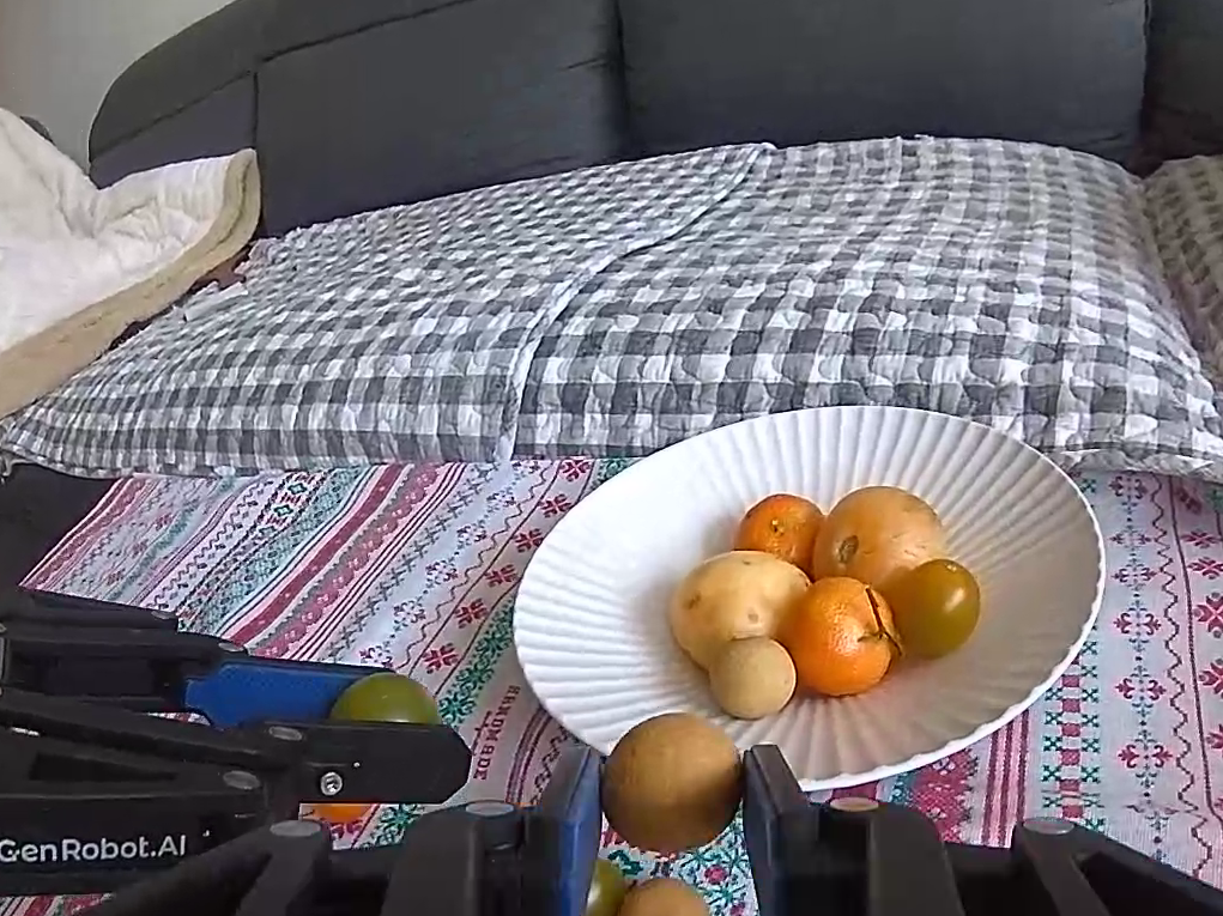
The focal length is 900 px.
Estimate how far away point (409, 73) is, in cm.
97.8
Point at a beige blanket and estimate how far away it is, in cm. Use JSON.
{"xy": [1, 265], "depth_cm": 101.1}
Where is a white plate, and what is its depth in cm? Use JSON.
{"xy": [600, 659], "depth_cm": 31.4}
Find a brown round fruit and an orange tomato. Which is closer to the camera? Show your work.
Brown round fruit: pixel (673, 772), depth ≈ 13.2 cm
Orange tomato: pixel (840, 632), depth ≈ 27.8 cm
Compare the depths: 13.2 < 27.8
Answer: brown round fruit
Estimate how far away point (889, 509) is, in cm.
30.9
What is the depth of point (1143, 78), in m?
0.658
